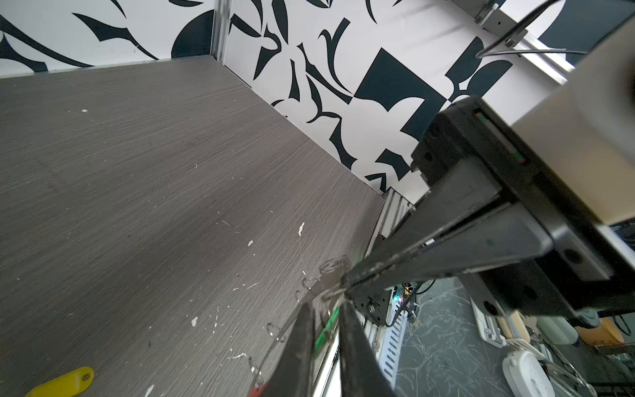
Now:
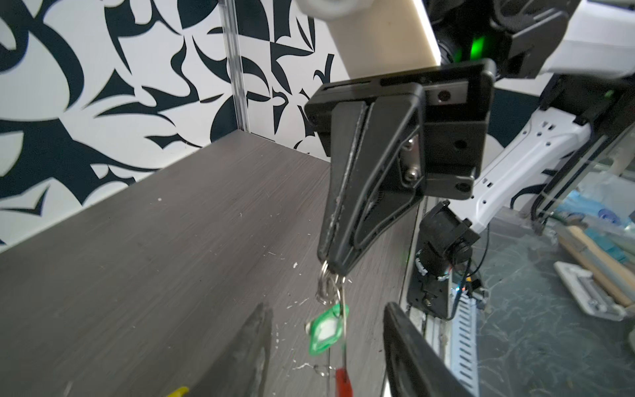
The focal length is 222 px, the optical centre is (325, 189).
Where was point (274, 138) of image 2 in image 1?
[251, 84]
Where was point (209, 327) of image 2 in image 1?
[132, 296]
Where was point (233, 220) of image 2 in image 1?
[186, 170]
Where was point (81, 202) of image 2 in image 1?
out of view
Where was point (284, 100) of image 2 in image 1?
[276, 46]
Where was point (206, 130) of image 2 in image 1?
[168, 41]
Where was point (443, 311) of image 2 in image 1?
[381, 319]
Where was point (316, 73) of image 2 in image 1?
[322, 33]
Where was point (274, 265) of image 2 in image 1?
[226, 237]
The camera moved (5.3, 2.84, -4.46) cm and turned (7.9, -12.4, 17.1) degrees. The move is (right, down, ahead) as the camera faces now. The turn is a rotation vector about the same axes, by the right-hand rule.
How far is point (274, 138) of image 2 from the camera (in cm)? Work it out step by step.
Match in image 1: (251, 84)
Lens distortion: small
With the camera's turn undone = (251, 84) rotated by (-7.9, 12.4, -17.1) degrees = (283, 140)
Disparity in x = 283 - 274 = 9 px, too small to triangulate
Estimated depth: about 90.8 cm
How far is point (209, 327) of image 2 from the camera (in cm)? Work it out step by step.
Match in image 1: (132, 296)
Lens distortion: small, but non-square pixels can throw off triangulation
Estimated depth: about 35.8 cm
